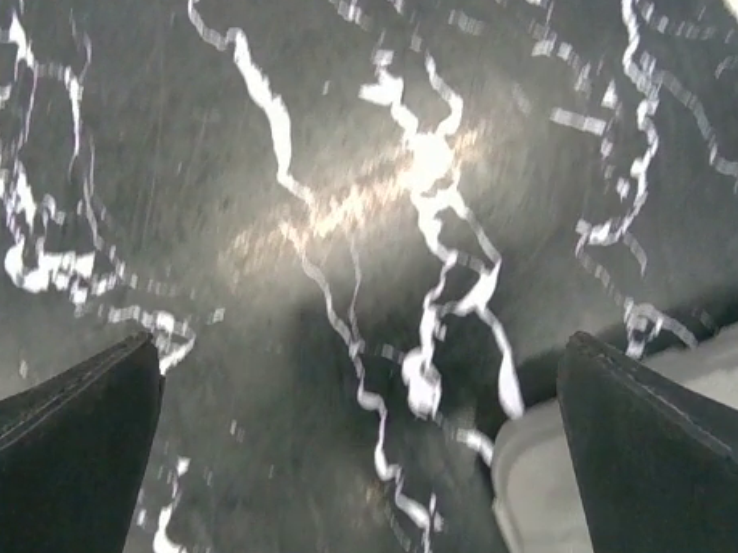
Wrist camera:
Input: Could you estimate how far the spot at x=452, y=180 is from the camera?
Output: Somewhere near 0.225 m.
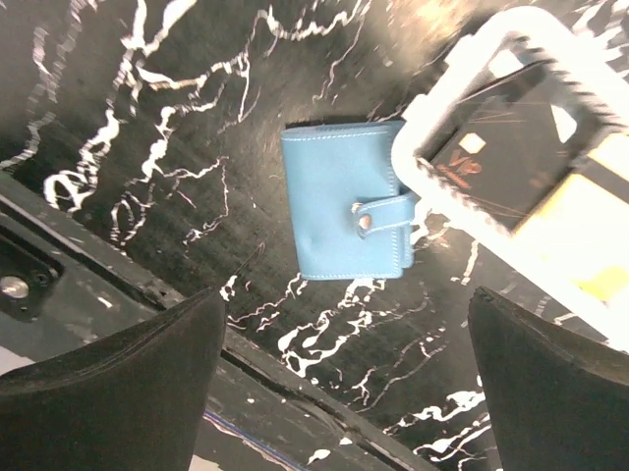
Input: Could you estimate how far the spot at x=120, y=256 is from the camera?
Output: Somewhere near 0.342 m.
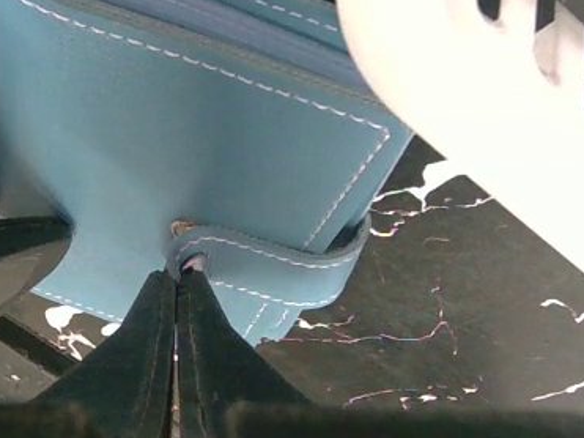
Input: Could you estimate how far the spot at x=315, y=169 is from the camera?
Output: Somewhere near 0.120 m.
